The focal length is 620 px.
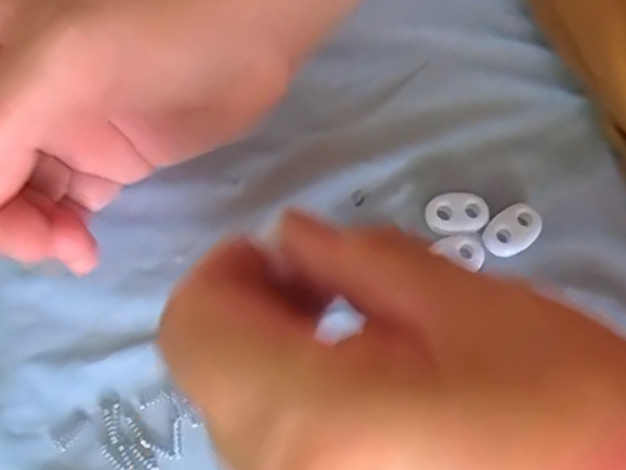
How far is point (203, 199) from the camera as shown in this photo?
22.5 centimetres

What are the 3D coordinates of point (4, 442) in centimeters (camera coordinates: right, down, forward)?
(-9.7, 6.5, 19.6)

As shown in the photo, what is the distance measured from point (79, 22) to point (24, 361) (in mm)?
113

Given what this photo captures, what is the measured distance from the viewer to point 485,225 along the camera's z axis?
22.2cm

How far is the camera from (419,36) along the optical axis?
0.250 metres

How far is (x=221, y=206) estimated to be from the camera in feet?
0.734

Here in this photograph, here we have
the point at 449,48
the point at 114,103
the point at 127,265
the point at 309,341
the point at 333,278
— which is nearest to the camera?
the point at 309,341

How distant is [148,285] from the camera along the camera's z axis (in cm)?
21.6

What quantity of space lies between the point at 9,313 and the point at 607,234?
210 millimetres

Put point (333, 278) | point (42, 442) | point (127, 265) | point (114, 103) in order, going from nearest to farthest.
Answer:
1. point (333, 278)
2. point (114, 103)
3. point (42, 442)
4. point (127, 265)

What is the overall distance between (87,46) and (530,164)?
158 millimetres

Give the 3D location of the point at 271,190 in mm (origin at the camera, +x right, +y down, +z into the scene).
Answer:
(-15, -16, 227)

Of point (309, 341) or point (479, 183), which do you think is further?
point (479, 183)

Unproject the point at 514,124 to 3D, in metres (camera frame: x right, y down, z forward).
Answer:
(0.076, -0.041, 0.236)

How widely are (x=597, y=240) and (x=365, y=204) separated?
8.4cm

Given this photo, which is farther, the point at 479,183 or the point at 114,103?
the point at 479,183

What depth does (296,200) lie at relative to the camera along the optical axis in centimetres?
22.5

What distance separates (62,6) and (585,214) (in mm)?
182

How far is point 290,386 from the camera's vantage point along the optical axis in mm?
101

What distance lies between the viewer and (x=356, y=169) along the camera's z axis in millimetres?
230

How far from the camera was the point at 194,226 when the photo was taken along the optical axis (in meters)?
0.222

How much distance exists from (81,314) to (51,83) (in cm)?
8.8

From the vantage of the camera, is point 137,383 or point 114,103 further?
point 137,383
